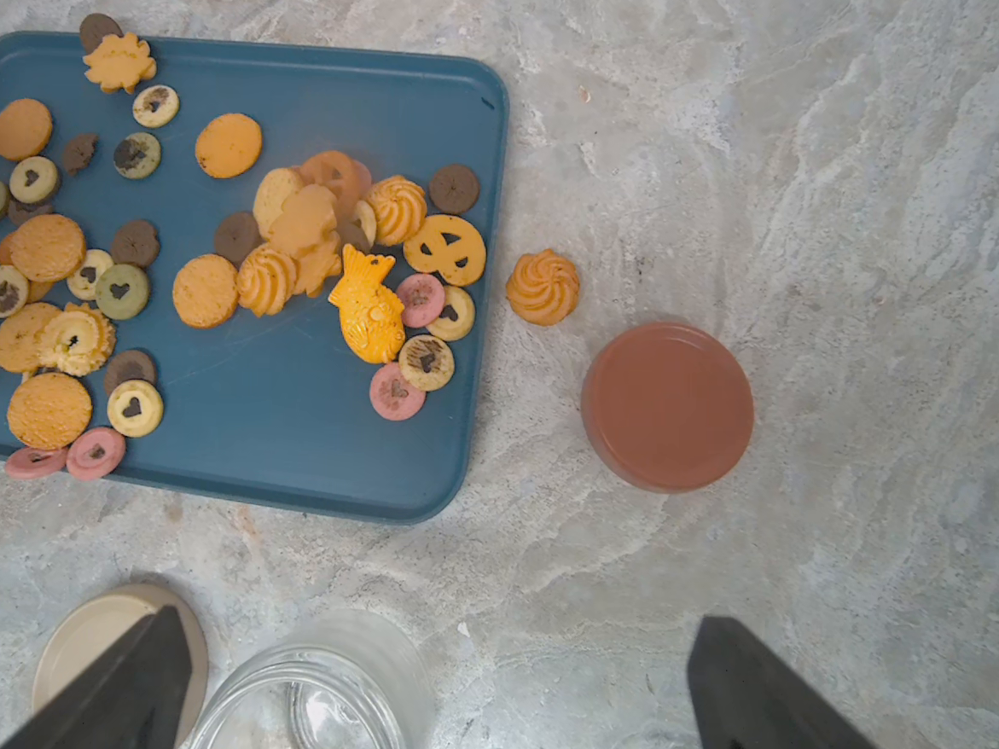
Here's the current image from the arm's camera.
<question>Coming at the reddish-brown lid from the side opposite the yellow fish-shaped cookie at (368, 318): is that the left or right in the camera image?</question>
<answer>right</answer>
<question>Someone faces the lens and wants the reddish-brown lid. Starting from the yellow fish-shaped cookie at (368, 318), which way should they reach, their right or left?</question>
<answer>left</answer>
